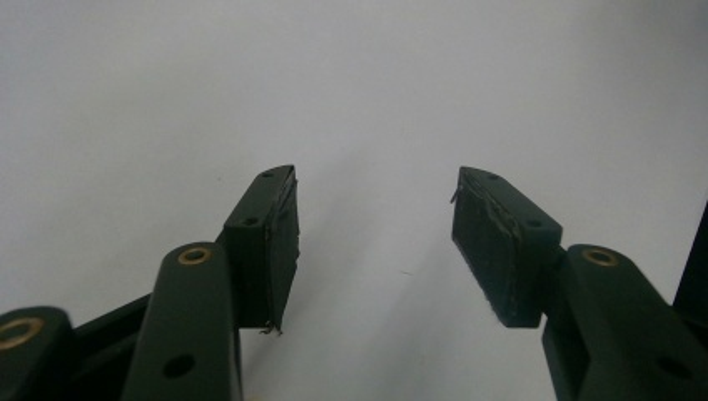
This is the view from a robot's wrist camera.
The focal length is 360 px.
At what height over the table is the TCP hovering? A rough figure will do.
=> 0.04 meters.
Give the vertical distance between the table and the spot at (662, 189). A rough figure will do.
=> 0.00 meters.
